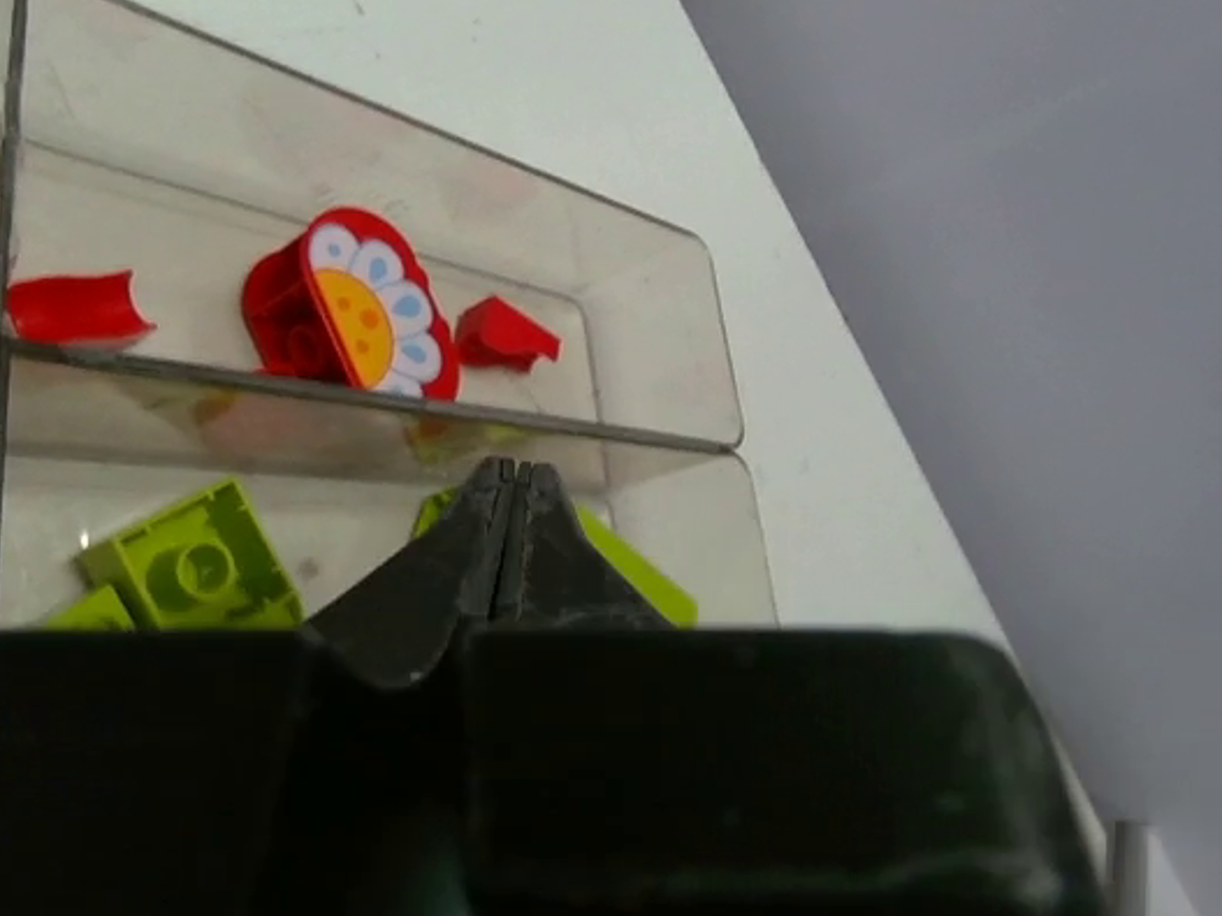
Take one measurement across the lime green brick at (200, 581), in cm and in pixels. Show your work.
True size ≈ 3.2 cm
Endpoints: (132, 615), (269, 547)
Size in pixels = √((269 − 132)² + (615 − 547)²) = 153 px
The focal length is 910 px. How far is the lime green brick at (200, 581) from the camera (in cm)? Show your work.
Distance from the camera = focal length × true size ÷ size in pixels = 910 × 3.2 ÷ 153 = 19.0 cm
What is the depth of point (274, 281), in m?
0.248
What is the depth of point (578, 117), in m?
0.405
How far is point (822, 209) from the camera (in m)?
0.584
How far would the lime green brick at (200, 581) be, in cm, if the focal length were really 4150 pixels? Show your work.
Distance from the camera = focal length × true size ÷ size in pixels = 4150 × 3.2 ÷ 153 = 86.8 cm
